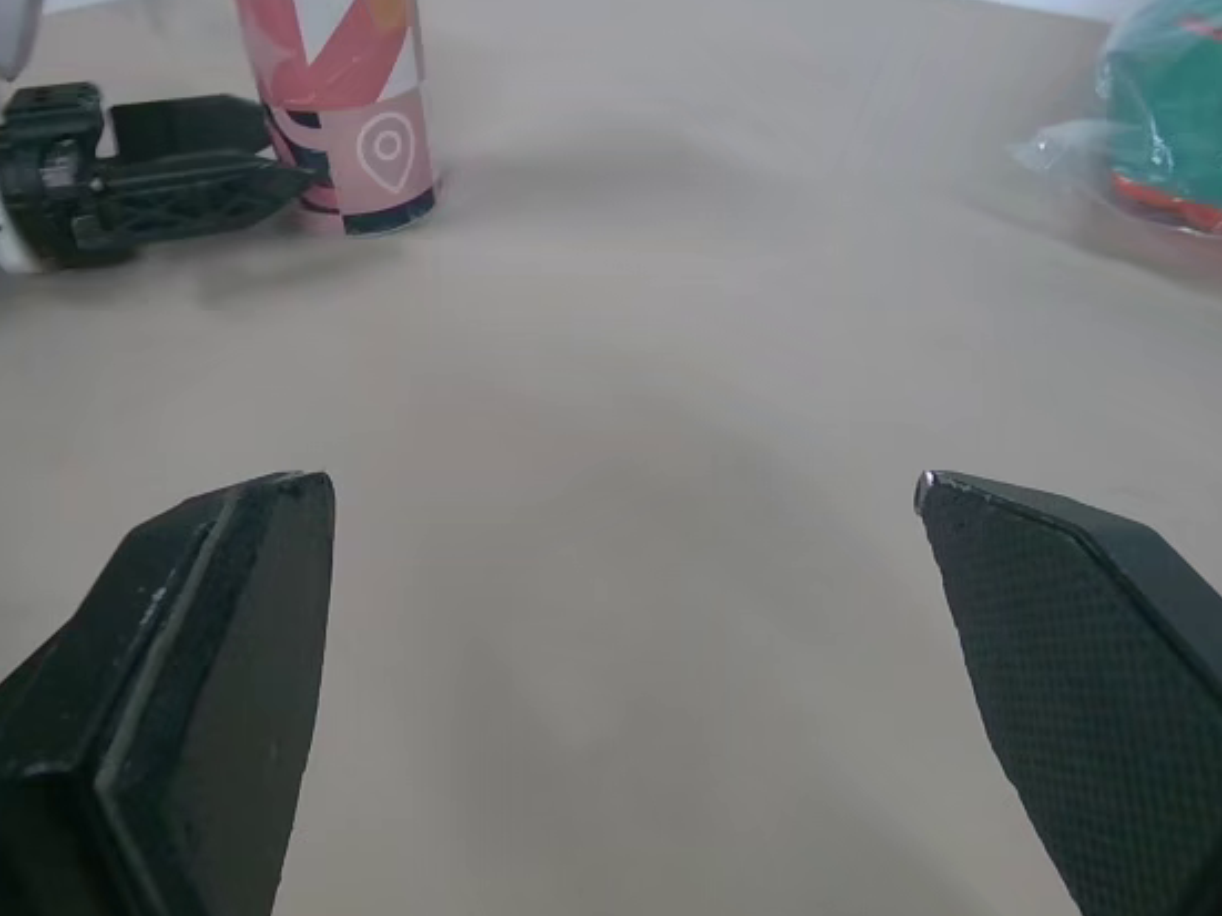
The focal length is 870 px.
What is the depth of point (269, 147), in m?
0.353
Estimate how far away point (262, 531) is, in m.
0.074
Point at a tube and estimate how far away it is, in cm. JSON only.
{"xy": [333, 49], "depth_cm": 30.4}
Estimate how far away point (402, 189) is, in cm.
33.7
